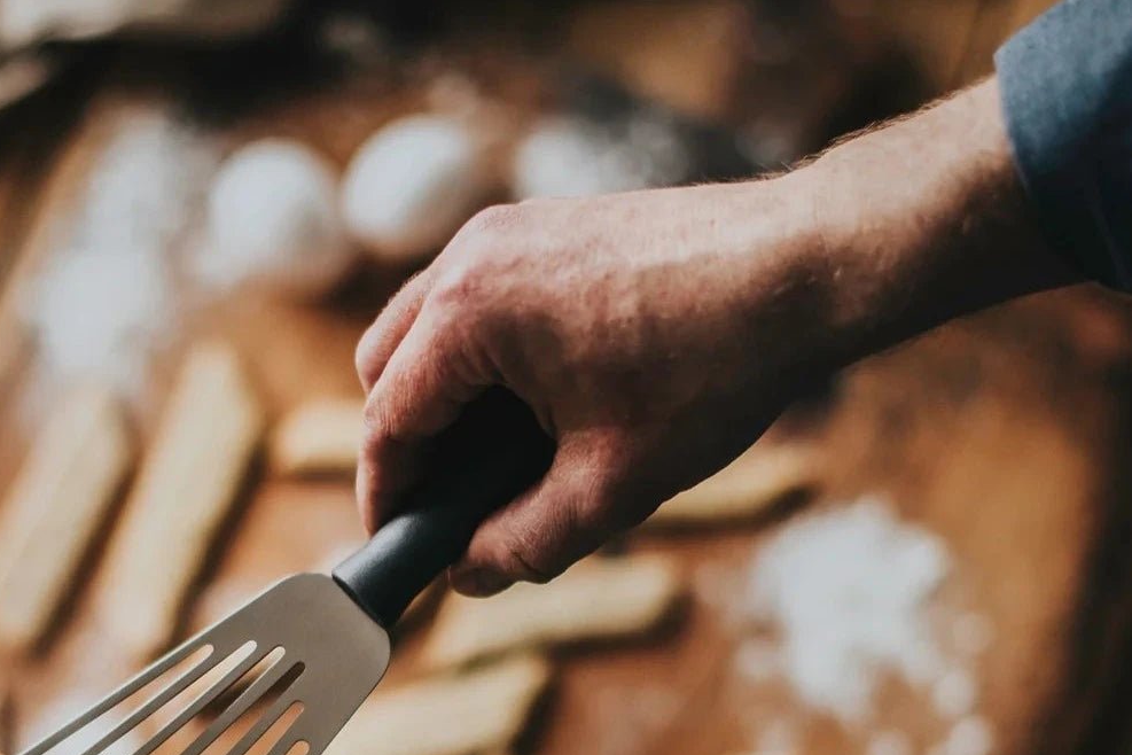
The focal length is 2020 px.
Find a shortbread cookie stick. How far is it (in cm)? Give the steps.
Location: (181, 499)
Opposite edges: (127, 650), (233, 352)
Apparent size = √((233 − 127)² + (650 − 352)²) = 316 px
Actual size ≈ 11.2 cm
Depth = focal length × actual size ÷ apparent size = 2020 × 11.2 ÷ 316 = 71.6 cm
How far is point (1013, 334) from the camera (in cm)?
72.3
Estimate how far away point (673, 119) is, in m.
0.755
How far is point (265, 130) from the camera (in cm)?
77.7
